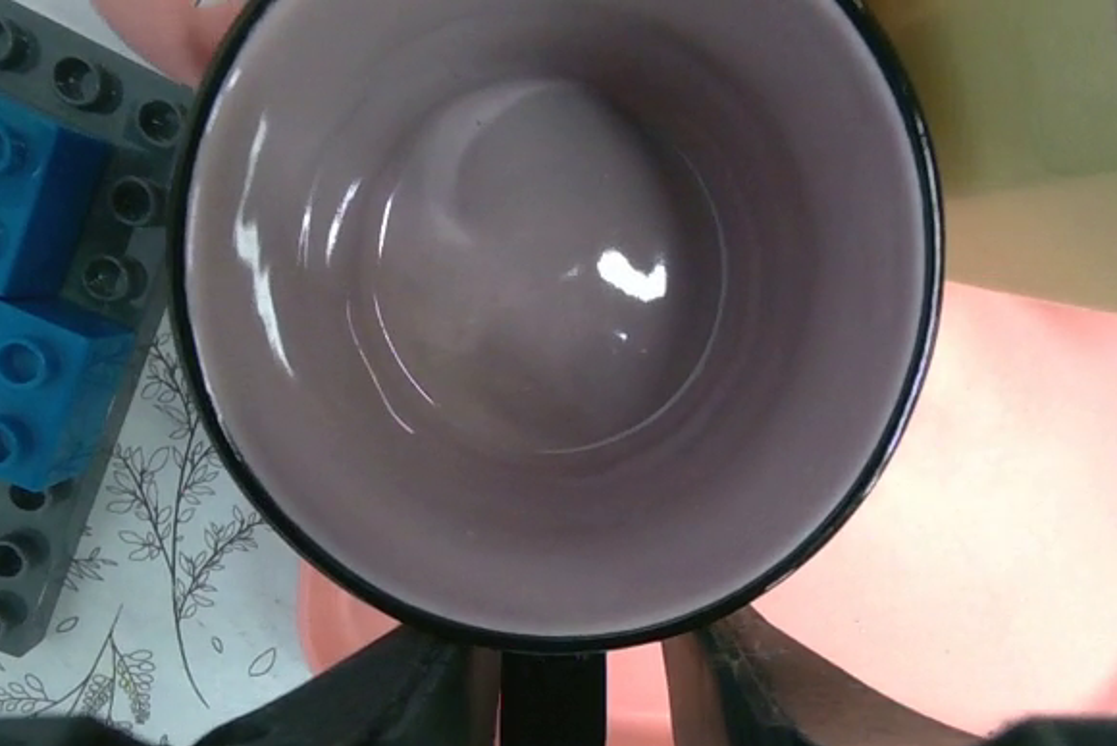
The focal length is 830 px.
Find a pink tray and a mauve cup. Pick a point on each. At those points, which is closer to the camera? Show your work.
Pink tray: at (1025, 588), depth ≈ 20.4 cm
Mauve cup: at (559, 241), depth ≈ 10.8 cm
Compare the depths: 10.8 < 20.4
Closer: mauve cup
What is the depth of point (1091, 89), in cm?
7.5
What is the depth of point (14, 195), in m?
0.142
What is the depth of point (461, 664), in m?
0.093
